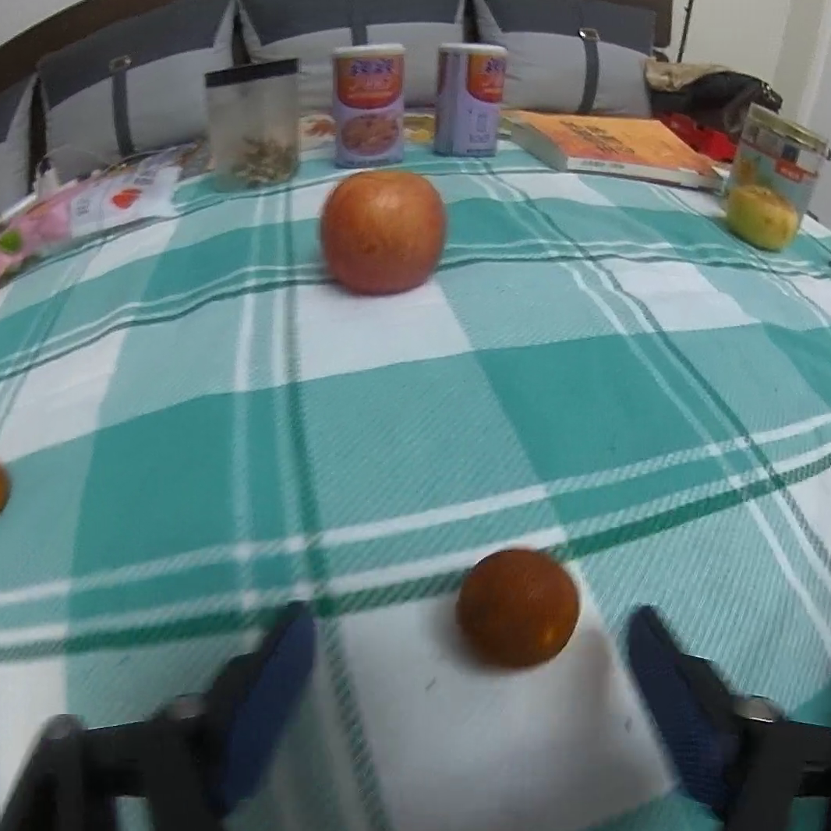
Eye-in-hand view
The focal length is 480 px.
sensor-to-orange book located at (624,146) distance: 16 inches
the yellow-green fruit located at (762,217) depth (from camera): 12 inches
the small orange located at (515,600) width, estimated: 1 inch
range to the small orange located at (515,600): 4 inches
